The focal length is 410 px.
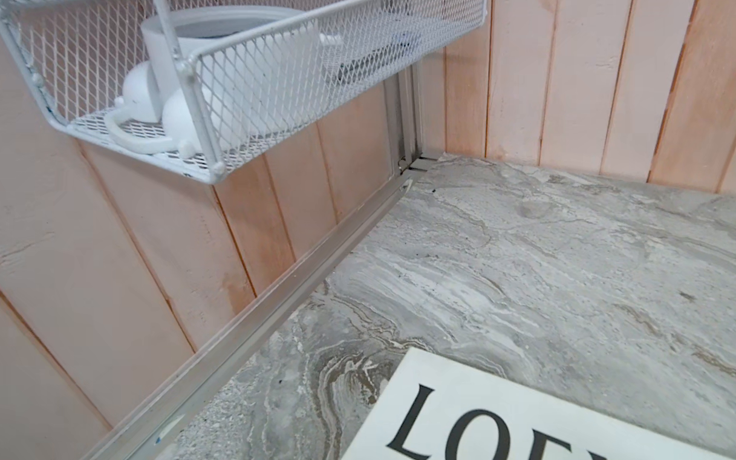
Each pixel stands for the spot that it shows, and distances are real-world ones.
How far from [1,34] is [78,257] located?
116 mm

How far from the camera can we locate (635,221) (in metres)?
0.323

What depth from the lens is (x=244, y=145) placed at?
193 millimetres

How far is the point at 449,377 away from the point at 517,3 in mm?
381

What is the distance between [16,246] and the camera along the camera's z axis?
0.250 m

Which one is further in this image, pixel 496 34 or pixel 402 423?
pixel 496 34

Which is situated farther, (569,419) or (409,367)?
(409,367)

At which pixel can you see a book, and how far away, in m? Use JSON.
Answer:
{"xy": [553, 446], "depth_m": 0.152}

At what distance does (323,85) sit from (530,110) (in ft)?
1.017

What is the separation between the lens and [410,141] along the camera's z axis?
0.530 m

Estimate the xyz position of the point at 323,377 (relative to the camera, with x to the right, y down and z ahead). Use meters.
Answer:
(-0.025, 0.086, 0.253)

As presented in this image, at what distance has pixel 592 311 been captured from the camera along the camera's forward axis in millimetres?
256

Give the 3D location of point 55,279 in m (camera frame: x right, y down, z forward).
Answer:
(-0.177, 0.028, 0.267)

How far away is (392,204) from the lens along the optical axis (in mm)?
431

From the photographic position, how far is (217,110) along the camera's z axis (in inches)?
6.93

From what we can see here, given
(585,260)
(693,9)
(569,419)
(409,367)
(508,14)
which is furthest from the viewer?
(508,14)

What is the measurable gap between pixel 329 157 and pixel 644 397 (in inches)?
13.55

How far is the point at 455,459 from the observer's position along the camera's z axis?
0.514ft
